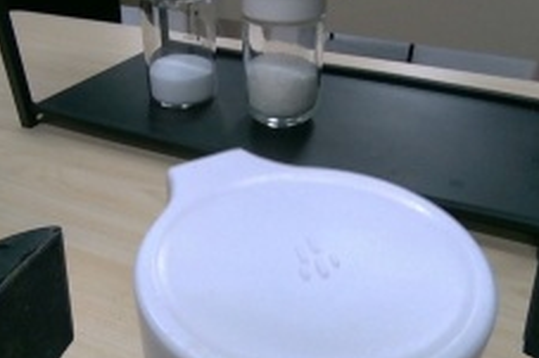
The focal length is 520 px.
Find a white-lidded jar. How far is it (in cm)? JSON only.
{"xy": [314, 280], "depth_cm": 8.2}
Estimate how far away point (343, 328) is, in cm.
7.4
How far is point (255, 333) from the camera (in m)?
0.073
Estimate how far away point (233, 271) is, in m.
0.084
